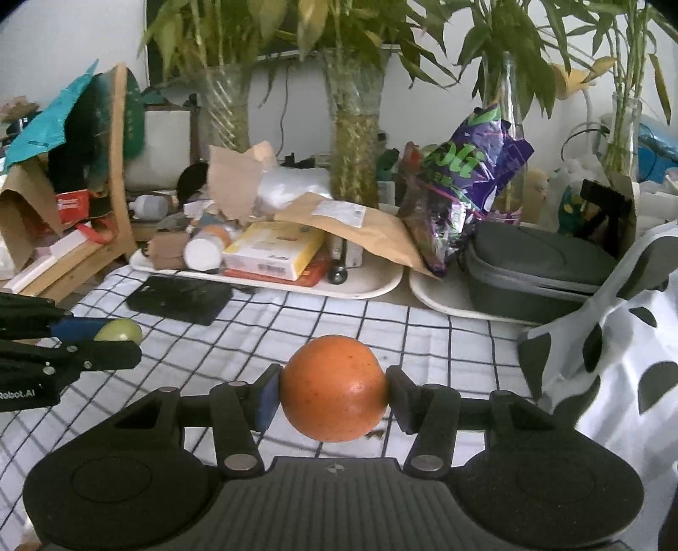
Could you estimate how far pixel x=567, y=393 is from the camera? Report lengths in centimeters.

19.5 centimeters

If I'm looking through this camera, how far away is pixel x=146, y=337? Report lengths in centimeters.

31.8 centimeters

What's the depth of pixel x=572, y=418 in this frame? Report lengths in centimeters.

17.3 centimeters

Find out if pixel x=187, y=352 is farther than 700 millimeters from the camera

no

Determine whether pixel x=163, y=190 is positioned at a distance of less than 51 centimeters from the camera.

no

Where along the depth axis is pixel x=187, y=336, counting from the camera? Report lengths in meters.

0.319 meters

